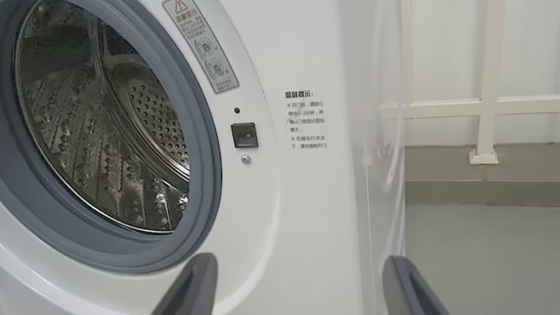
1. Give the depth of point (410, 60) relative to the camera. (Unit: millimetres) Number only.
1085
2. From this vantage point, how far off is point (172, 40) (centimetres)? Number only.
36
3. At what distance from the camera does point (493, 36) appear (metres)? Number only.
0.97
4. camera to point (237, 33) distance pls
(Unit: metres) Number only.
0.33
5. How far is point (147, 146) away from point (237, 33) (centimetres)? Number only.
53
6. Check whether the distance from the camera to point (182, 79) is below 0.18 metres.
No.
